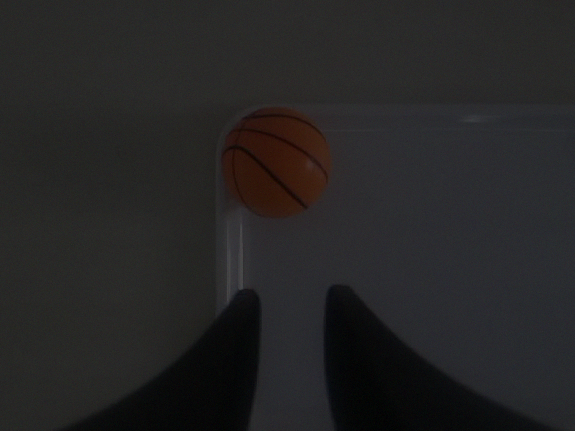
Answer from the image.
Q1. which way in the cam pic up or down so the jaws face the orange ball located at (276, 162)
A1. up

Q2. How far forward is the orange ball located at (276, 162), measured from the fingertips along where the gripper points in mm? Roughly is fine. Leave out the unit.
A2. 133

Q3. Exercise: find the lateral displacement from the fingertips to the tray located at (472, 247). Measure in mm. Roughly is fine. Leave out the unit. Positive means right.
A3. 110

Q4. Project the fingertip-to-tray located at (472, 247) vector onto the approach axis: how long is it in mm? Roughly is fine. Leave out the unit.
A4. 175

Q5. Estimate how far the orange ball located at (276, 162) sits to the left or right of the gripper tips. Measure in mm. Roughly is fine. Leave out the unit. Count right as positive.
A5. -10

